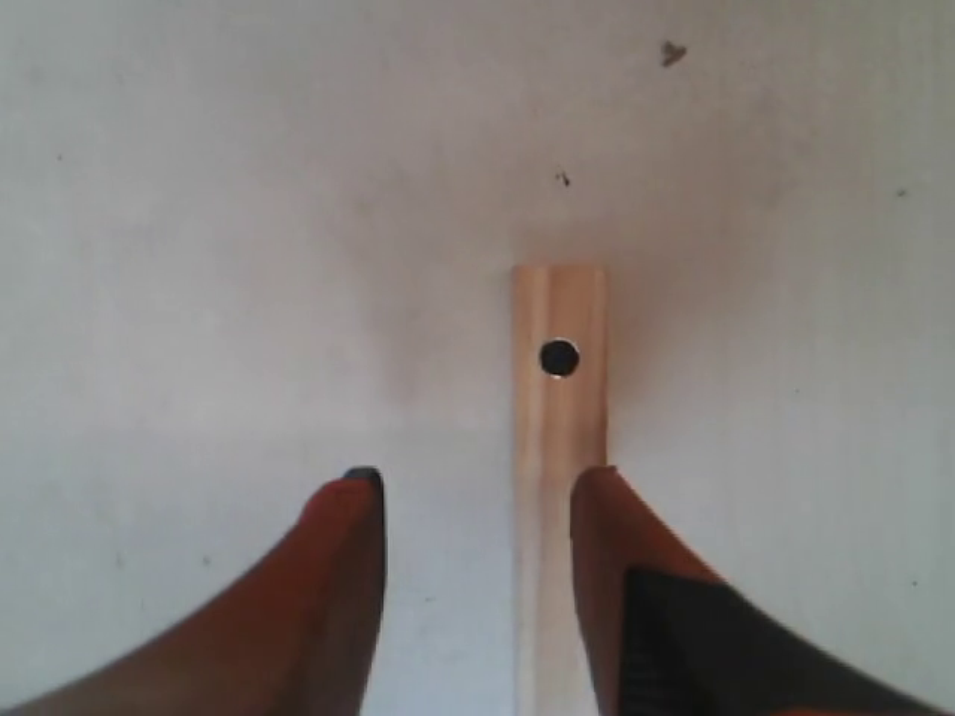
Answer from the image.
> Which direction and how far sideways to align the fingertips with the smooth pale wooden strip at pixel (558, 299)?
1.4 cm right.
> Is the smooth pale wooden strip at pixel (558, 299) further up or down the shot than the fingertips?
Up.
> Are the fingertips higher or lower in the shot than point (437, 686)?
Higher.
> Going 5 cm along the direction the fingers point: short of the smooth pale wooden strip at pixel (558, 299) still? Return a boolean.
False
